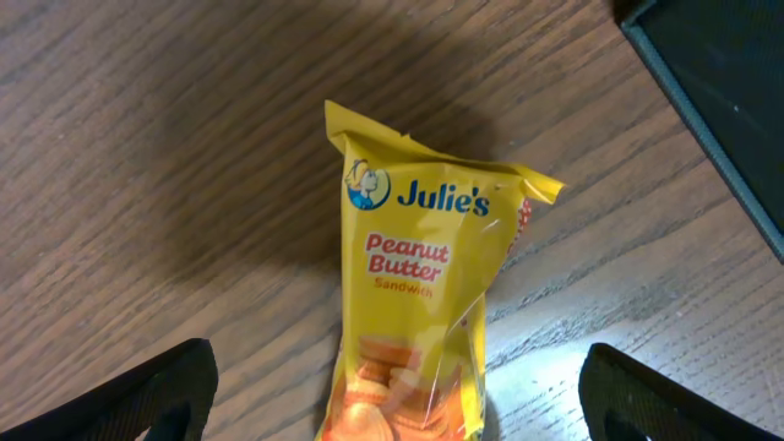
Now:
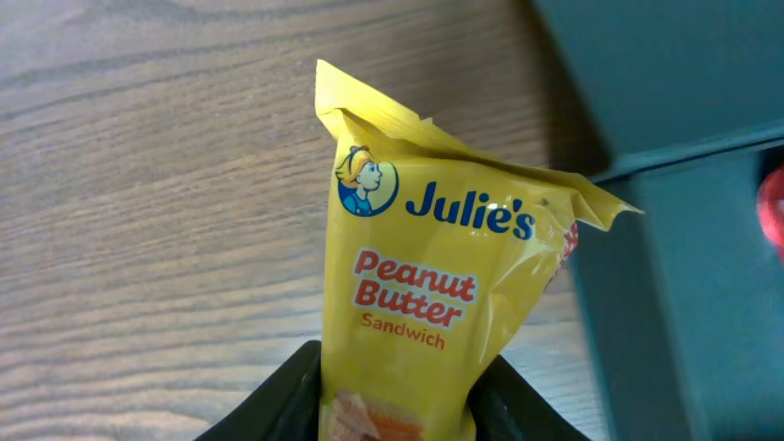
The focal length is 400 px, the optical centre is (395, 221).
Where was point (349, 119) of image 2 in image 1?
moved
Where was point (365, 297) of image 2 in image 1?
moved
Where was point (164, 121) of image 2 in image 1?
out of view
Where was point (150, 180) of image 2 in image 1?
[14, 279]
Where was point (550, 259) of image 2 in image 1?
moved
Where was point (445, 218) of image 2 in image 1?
moved
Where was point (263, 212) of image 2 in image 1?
[202, 249]
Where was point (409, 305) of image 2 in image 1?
moved
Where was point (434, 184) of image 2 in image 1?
moved
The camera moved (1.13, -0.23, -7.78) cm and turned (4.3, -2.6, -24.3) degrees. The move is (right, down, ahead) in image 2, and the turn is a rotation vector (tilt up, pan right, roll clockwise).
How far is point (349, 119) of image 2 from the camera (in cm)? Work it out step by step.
Same point in image 1: it moved, so can't triangulate
Depth by eye ≈ 7.8 cm
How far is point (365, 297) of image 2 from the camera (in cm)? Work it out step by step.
Same point in image 1: it moved, so can't triangulate
Depth by eye ≈ 7.5 cm
